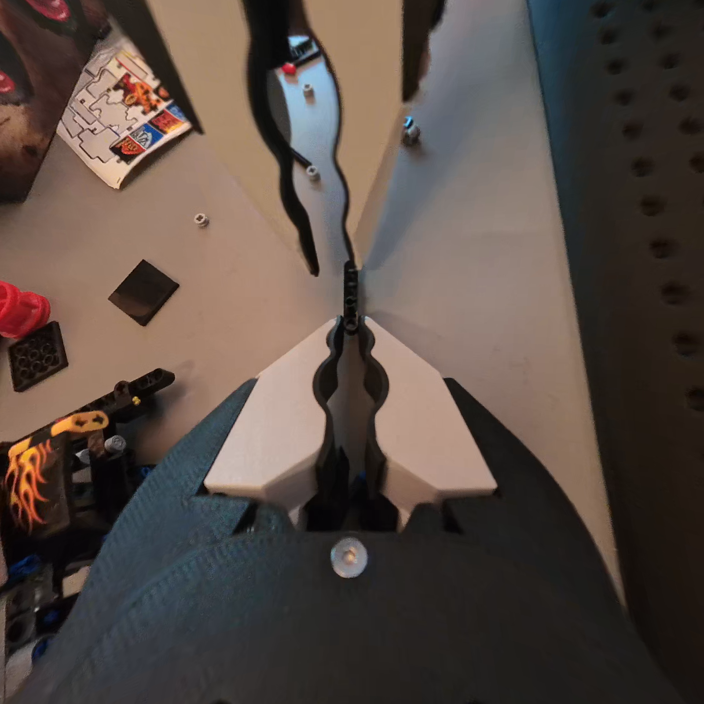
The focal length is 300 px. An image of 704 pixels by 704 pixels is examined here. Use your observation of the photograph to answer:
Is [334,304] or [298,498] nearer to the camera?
[298,498]

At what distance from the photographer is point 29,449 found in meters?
0.10

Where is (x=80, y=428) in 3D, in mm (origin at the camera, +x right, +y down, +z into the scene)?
(-101, 28, 110)

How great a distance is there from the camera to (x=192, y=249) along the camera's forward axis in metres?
0.19

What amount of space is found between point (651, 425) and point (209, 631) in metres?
0.16

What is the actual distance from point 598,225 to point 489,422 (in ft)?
0.42

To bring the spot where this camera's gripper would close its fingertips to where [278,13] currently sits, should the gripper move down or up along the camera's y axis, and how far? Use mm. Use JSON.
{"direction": "up", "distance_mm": 93}

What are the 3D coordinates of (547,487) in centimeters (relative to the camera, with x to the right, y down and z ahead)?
(4.2, 2.9, 6.4)

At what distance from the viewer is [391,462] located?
0.07m

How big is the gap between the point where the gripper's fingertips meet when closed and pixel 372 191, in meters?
0.06

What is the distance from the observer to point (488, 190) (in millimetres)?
169

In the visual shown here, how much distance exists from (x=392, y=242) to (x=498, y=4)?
0.20 metres

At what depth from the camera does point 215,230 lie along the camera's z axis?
0.615 feet

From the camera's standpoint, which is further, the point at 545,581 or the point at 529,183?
the point at 529,183

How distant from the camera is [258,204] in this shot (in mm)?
114

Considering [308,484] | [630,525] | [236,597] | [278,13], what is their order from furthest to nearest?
1. [630,525]
2. [278,13]
3. [308,484]
4. [236,597]

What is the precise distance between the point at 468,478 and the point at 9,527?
14.1cm

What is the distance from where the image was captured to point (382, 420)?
80 mm

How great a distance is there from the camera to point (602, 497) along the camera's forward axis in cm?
12.4

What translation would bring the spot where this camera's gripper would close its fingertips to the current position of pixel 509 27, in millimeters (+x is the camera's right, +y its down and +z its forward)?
(107, -204, 48)

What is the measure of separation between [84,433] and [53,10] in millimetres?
336

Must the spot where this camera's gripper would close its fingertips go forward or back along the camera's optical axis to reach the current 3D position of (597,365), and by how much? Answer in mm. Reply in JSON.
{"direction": "back", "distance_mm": 19}

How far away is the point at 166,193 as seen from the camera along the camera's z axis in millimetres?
201

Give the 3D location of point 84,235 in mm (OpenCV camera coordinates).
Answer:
(-182, -79, 200)

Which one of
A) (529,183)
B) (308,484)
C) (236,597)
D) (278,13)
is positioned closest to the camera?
(236,597)

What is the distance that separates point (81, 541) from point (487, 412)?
141mm
